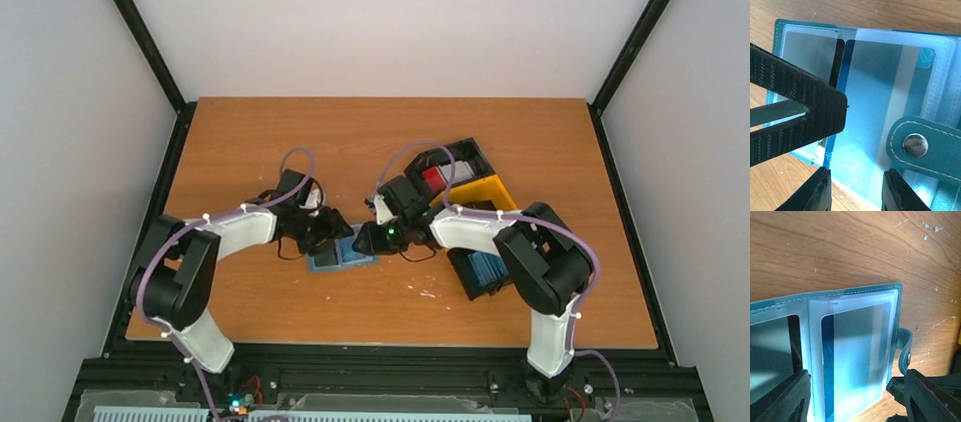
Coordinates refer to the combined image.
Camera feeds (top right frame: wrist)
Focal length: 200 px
Depth of the blue card seen at x=866, y=102 from the viewer, in millimetres? 111
What depth would a depth sensor at the camera report for point x=804, y=52, in millimetres? 148
Give me the difference in range between point x=841, y=21 and point x=957, y=136, the first being farther. (in millimetres) 63
